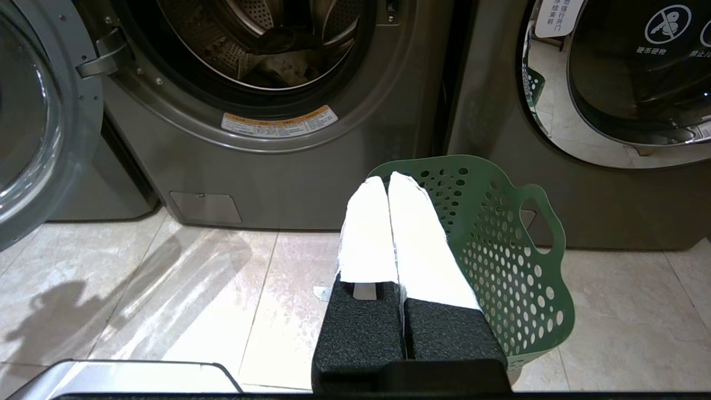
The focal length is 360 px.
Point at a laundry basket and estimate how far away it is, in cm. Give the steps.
Pixel: (512, 274)
Edge pixels: (438, 157), (567, 337)
Apparent size = sqrt((567 - 438)^2 + (337 - 157)^2) = 221 px
Real size ≈ 38.3 cm
Depth = focal length * real size / apparent size = 360 * 38.3 / 221 = 62.4 cm
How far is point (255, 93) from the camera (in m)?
0.783
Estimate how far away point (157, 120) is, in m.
0.726
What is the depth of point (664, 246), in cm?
91.2
